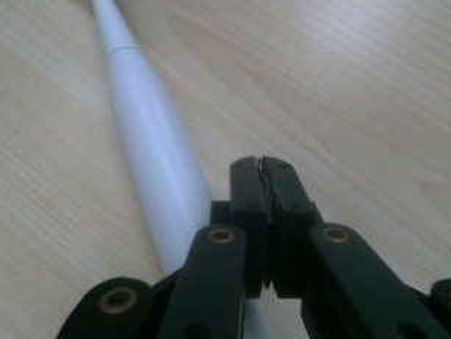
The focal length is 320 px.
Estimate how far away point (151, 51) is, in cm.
15.8
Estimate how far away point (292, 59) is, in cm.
16.4
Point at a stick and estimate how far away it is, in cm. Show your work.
Pixel: (145, 132)
Edge pixels: (119, 132), (176, 114)
Span in the image = sqrt((176 - 119)^2 + (132 - 114)^2) = 60 px
True span: about 2.5 cm
Distance = focal length * true span / span in the image = 320 * 2.5 / 60 = 13.3 cm
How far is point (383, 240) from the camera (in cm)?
13.4
